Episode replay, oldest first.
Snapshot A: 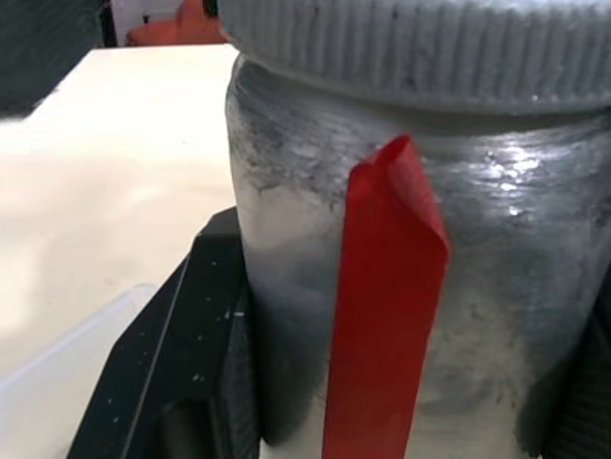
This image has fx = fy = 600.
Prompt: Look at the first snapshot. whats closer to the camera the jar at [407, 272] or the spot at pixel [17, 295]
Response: The jar at [407, 272]

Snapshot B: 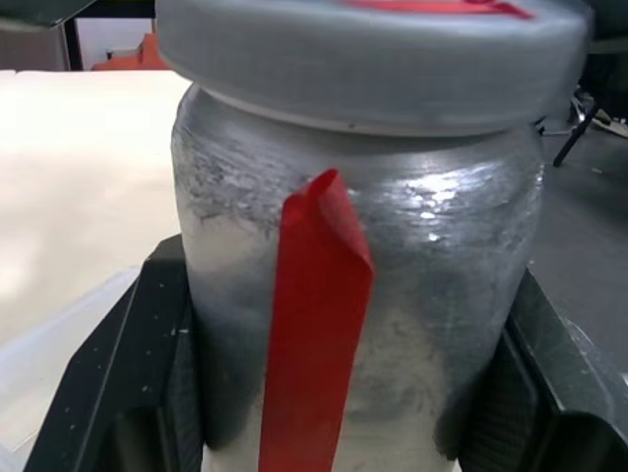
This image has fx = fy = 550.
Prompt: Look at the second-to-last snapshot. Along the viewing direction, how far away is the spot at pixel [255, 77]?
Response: Approximately 6.1 centimetres

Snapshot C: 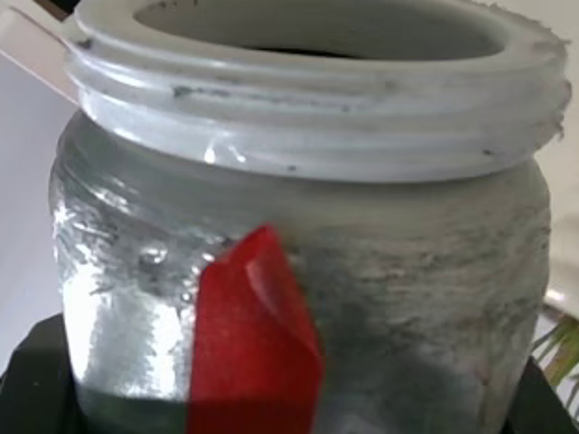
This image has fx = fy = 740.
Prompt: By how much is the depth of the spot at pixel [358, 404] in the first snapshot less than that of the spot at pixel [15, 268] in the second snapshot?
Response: 27.9 centimetres

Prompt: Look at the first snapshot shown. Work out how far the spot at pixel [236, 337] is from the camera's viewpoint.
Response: Approximately 6.7 centimetres

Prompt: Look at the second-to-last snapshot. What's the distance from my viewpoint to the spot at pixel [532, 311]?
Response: Approximately 7.2 centimetres

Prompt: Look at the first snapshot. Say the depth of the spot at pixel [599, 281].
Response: Approximately 6.4 centimetres

